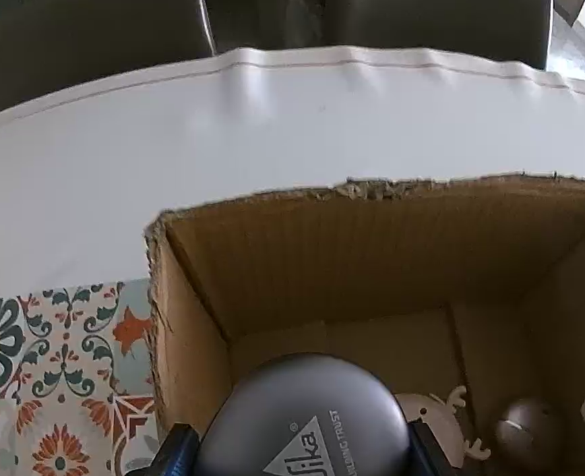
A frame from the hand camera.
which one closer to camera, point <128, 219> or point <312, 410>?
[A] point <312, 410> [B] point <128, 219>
A
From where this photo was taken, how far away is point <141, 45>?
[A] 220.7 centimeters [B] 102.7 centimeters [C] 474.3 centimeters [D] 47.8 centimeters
D
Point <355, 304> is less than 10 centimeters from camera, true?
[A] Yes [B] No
B
